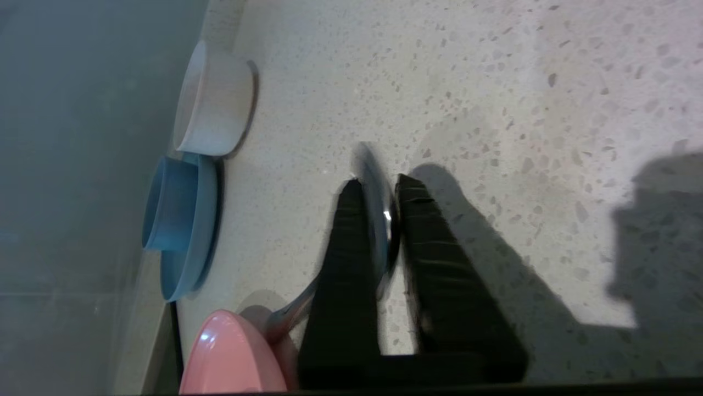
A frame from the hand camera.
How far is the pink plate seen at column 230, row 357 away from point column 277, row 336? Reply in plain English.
Close to 0.059 m.
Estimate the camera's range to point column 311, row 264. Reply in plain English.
Its depth is about 0.221 m.
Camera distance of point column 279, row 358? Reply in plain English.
Estimated at 0.226 m.
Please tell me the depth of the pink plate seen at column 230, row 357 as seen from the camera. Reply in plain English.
0.270 m.
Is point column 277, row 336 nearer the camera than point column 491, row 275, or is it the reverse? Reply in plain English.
Closer: point column 491, row 275
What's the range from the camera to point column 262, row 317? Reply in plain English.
0.267 m from the camera.
